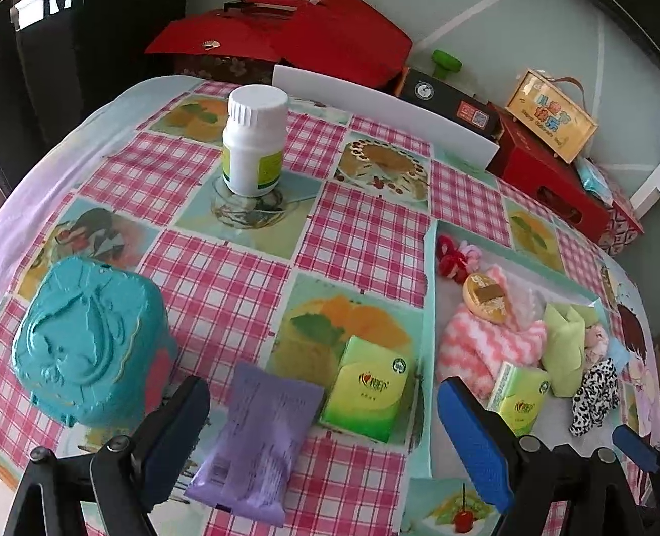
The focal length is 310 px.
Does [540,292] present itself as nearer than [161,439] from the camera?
No

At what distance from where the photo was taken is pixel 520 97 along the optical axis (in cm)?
53.1

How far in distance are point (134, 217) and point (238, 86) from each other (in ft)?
0.973

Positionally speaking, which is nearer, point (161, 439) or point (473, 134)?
point (161, 439)

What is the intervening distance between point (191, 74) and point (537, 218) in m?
0.771

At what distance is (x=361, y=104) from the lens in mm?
462

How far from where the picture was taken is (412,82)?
1.380 ft

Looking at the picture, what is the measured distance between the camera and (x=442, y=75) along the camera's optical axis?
23.60 inches

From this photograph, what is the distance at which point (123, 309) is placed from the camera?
0.122 m

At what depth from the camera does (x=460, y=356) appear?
220mm

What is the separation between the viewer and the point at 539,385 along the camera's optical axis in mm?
186

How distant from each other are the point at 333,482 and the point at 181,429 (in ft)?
0.457

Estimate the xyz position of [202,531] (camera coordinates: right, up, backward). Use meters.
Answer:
(-0.079, -0.162, -0.128)

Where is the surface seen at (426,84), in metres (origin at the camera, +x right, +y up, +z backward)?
(0.156, 0.300, -0.421)

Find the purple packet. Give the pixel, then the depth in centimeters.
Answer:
(257, 446), 15.9 centimeters

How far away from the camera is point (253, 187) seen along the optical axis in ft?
0.924

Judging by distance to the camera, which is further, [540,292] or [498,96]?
[498,96]

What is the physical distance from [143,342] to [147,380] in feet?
0.090

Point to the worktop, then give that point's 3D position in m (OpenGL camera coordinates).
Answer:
[222, 282], at (-0.085, -0.011, -0.235)

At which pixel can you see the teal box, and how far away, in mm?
(88, 343), 105 mm
